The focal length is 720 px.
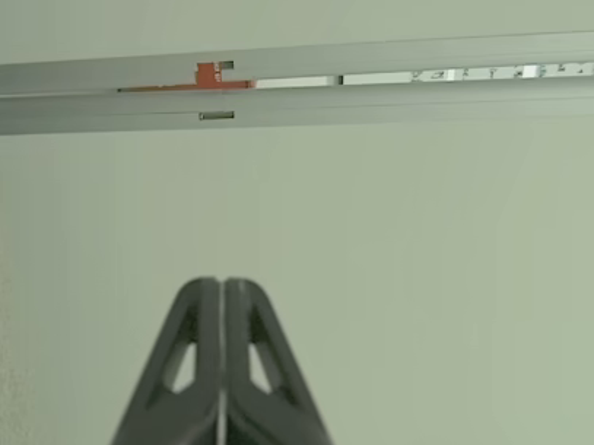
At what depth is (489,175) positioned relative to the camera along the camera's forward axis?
2.489ft

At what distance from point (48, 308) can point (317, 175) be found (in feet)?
1.100

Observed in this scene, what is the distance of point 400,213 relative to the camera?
77.1 cm

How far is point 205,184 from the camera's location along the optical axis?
73.8 centimetres

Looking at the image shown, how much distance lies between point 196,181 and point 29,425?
369mm

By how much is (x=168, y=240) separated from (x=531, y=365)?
454 mm

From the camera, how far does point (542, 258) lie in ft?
2.661

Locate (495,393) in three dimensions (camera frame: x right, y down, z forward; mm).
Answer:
(238, 207, 895)

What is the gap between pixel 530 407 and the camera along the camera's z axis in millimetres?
912

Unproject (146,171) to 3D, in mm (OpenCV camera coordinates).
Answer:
(-153, -53, 728)

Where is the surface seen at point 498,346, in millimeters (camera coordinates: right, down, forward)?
(231, 144, 861)

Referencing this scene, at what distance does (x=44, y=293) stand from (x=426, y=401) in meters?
0.475

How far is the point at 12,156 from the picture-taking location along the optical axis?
2.329ft

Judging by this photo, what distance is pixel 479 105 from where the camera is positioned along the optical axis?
0.724m

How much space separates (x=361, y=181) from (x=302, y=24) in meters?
0.171

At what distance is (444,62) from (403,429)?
0.461 metres

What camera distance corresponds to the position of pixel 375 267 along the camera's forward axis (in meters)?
0.797

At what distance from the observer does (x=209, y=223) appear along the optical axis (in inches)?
29.84
